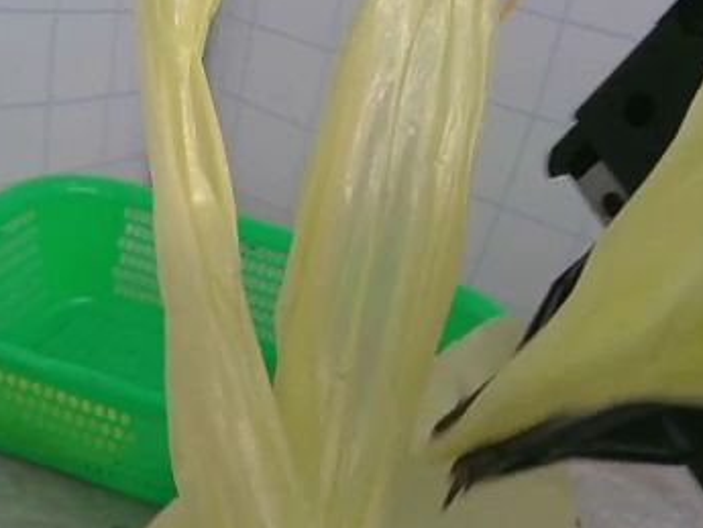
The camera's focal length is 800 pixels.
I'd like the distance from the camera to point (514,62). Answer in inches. In camera coordinates, point (514,62) has a depth of 28.8 inches.
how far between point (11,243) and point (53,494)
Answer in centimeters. distance from point (11,243) to point (53,494) is roughly 19.8 centimeters
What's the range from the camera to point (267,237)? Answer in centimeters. Point (267,237) has a depth from the camera of 60.7 centimeters.
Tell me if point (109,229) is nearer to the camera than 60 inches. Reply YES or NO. YES
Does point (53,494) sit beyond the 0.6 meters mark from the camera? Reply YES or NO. NO
